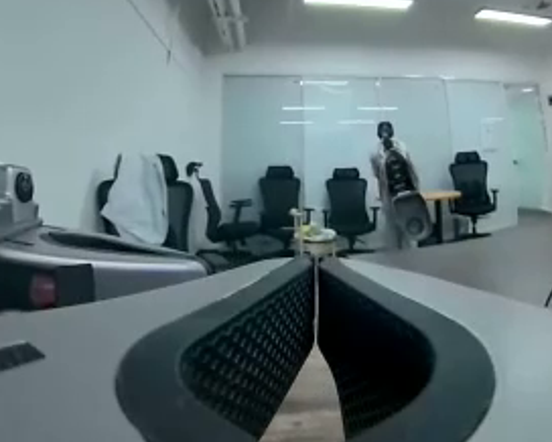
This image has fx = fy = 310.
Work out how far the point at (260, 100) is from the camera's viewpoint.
12.3 feet
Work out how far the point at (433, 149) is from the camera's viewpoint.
12.4 feet
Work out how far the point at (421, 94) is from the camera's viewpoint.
12.1 feet
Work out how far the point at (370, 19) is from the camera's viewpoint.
11.4 feet
